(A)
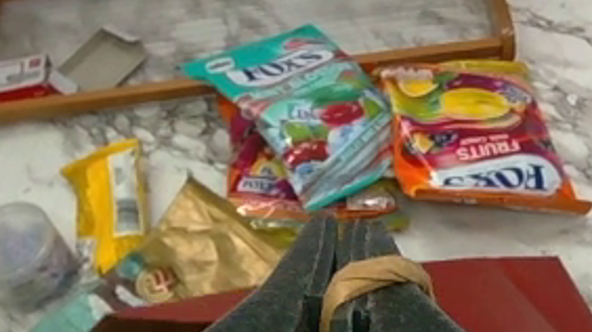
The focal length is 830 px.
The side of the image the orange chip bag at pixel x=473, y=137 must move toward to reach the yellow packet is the left.
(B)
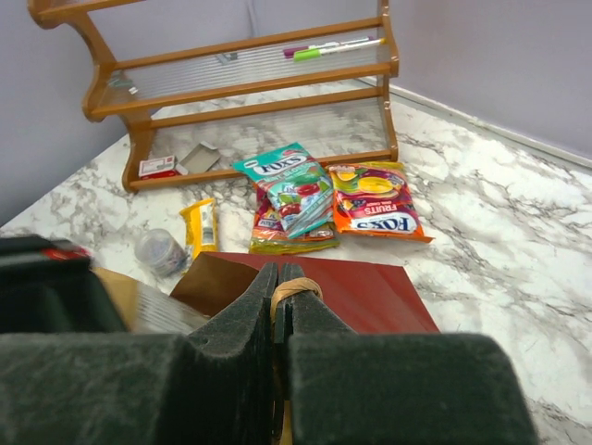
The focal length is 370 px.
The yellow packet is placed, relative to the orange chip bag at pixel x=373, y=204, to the left in this shot.
